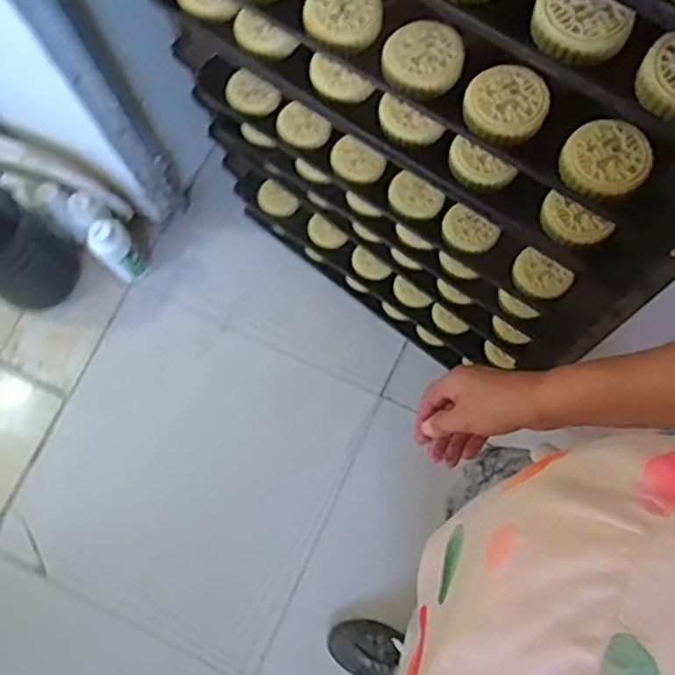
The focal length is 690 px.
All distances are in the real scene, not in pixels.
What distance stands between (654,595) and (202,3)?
0.734 metres

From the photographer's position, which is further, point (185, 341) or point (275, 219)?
point (185, 341)

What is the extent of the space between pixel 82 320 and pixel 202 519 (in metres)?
0.493

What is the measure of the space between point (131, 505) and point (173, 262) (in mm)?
510

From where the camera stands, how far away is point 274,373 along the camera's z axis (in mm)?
1441

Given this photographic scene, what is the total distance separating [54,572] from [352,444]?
0.627 m

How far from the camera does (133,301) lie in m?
1.476

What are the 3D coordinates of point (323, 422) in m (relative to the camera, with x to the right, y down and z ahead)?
(-0.028, 0.175, 1.422)

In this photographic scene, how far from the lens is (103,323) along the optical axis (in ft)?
4.826

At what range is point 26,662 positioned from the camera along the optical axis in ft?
4.319

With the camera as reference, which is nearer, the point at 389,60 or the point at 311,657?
the point at 389,60

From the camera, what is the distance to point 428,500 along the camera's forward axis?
1.361m

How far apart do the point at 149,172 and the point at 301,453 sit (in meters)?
0.631

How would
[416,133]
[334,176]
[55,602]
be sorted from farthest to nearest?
[55,602] → [334,176] → [416,133]

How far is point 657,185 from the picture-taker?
1.616 ft

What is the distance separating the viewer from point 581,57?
1.658 feet

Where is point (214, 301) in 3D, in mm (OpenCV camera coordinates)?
(-261, -75, 1459)

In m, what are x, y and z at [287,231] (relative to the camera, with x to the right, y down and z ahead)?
(-0.088, -0.185, 1.206)

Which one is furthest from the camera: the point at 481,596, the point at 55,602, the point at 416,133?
the point at 55,602

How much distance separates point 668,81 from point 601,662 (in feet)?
1.359

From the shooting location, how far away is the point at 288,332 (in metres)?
1.437

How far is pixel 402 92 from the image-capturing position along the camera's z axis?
625mm
